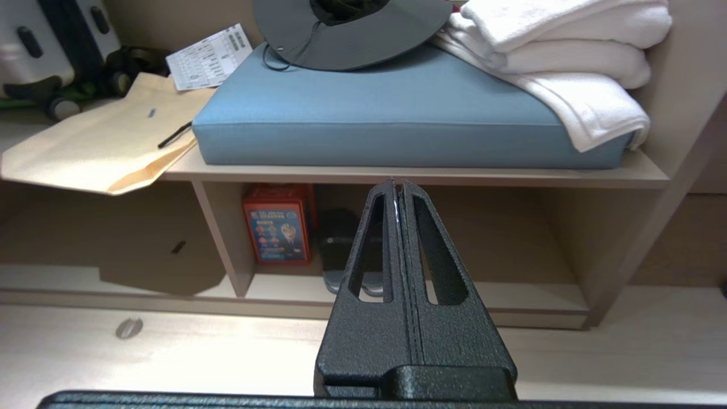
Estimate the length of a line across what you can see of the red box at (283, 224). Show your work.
Real span ≈ 13.6 cm
Edge pixels: (247, 226), (306, 224)
Span in the image = √((306 − 247)² + (226 − 224)²) = 59 px
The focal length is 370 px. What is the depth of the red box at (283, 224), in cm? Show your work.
Depth = focal length × real span / span in the image = 370 × 13.6 / 59 = 85.3 cm
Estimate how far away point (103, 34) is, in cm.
80.9
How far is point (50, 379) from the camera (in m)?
0.785
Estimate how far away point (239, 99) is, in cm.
63.6
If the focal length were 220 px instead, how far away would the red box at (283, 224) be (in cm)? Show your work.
Depth = focal length × real span / span in the image = 220 × 13.6 / 59 = 50.7 cm
